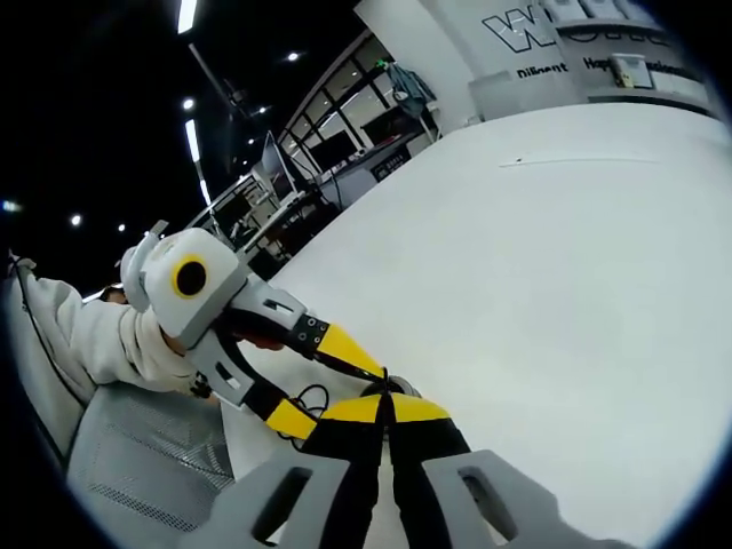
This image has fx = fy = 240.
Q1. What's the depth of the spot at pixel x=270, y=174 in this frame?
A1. 84.6 centimetres.

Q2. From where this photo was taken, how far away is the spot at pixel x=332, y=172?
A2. I'd estimate 254.6 centimetres.

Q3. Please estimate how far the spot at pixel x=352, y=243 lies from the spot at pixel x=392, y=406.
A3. Somewhere around 36.9 centimetres.

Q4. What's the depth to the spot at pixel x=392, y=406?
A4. Depth: 9.1 centimetres.

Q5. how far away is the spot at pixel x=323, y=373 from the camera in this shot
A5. It's about 21.3 centimetres away.

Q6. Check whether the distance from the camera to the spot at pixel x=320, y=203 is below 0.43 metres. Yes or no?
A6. No.

